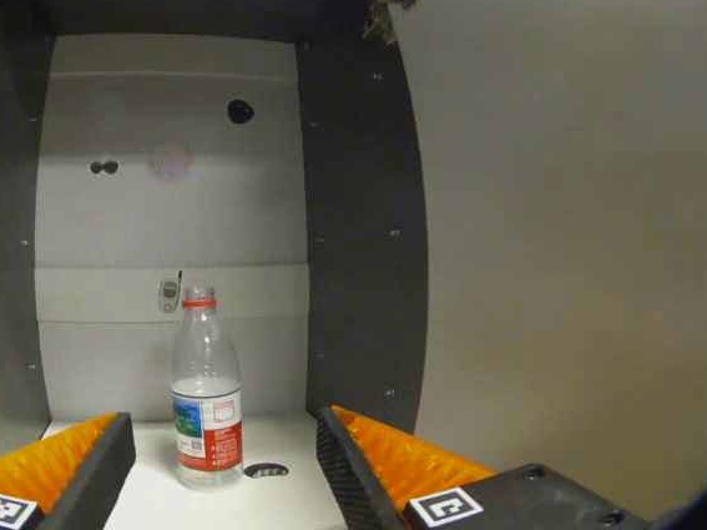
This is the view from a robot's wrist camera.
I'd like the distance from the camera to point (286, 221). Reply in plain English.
I'd estimate 21.8in.
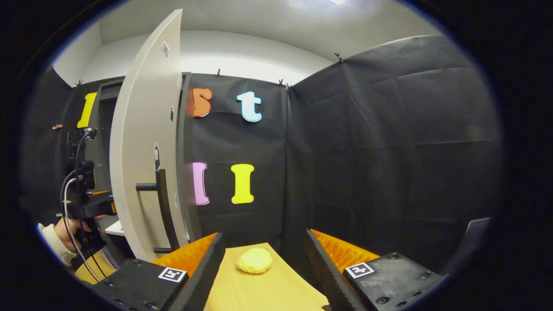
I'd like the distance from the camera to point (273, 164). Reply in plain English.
I'd estimate 31.7in.
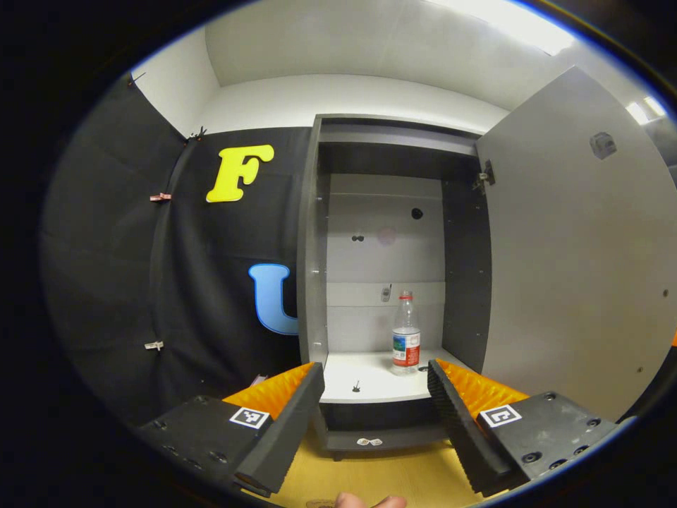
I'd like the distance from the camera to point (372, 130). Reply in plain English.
I'd estimate 16.8in.
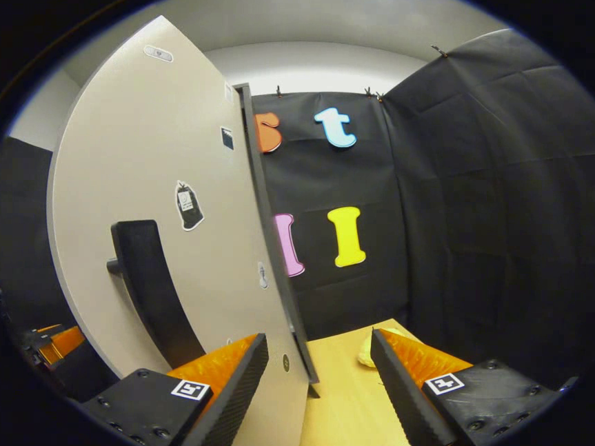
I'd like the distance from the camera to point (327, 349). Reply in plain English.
I'd estimate 20.2in.
